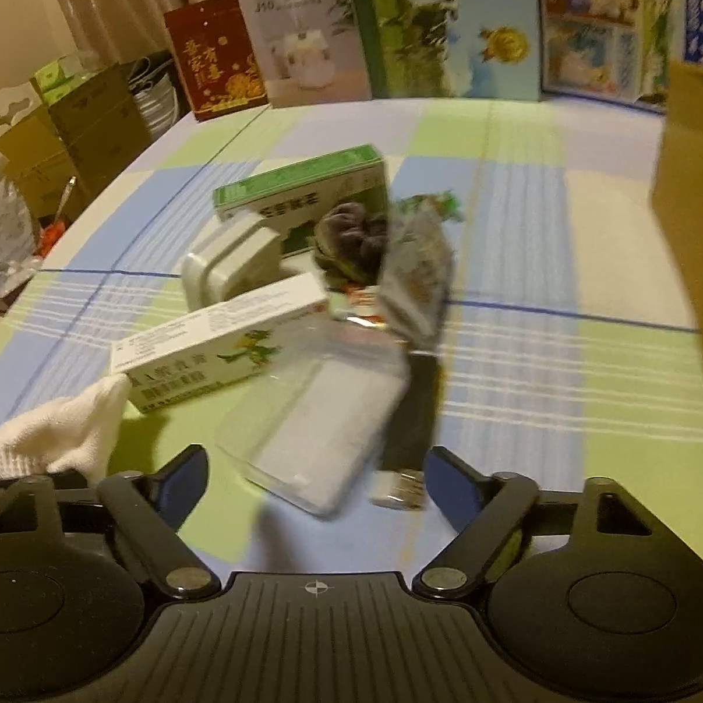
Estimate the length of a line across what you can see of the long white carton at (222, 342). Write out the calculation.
Real size ≈ 4.5 cm
Endpoints: (208, 306), (237, 380)
Apparent size = √((237 − 208)² + (380 − 306)²) = 79 px
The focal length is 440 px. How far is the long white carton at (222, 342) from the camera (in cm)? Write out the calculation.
Distance from the camera = focal length × real size / apparent size = 440 × 4.5 / 79 = 25.1 cm
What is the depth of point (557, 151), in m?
0.332
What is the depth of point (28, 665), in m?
0.033
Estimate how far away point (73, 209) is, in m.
1.006
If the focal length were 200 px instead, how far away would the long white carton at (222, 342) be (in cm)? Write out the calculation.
Distance from the camera = focal length × real size / apparent size = 200 × 4.5 / 79 = 11.4 cm
